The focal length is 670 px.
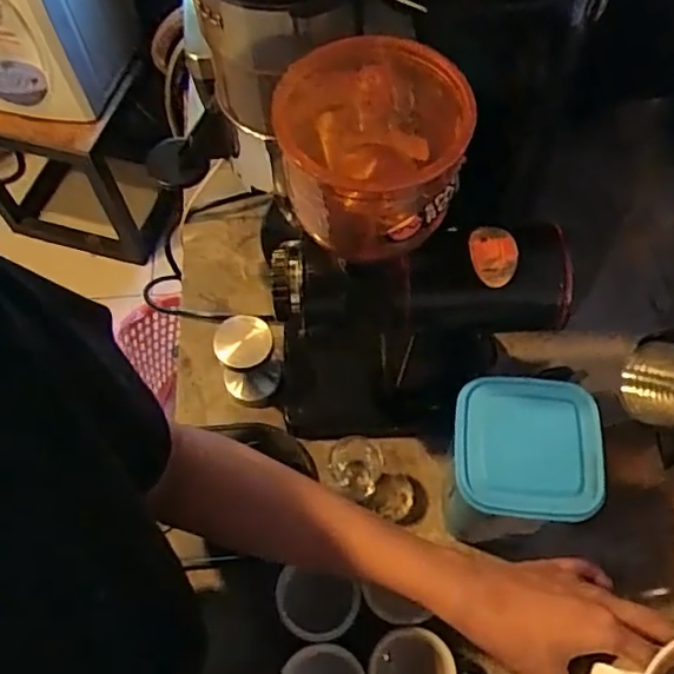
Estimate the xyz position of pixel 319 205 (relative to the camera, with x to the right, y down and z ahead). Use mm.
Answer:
(-10, -74, 380)

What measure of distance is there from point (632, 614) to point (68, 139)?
129.6 centimetres

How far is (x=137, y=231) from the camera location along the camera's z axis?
1.628 metres

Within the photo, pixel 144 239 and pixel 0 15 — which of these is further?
pixel 144 239

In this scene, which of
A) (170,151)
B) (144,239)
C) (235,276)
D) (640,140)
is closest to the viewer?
(170,151)

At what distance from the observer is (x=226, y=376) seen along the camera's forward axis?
25.29 inches

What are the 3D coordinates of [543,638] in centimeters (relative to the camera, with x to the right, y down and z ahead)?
(12.8, 18.6, 41.6)

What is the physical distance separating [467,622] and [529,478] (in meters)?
0.101

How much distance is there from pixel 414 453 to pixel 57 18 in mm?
1035

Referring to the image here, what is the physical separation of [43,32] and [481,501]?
116.3cm

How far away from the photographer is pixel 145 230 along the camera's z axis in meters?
1.611

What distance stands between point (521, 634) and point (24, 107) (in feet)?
4.255

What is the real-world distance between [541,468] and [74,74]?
1171mm

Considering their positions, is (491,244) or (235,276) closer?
(491,244)

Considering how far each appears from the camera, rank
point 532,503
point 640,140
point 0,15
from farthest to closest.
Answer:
point 0,15
point 640,140
point 532,503

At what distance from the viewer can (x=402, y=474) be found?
1.993 ft

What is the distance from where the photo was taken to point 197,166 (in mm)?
564

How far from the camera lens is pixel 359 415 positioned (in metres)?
0.617

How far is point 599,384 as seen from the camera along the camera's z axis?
640 mm

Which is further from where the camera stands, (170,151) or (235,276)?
(235,276)

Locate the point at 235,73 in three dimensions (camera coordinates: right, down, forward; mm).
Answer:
(-69, -178, 454)

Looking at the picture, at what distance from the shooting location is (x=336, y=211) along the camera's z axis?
15.20 inches

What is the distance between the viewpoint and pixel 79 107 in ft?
4.261
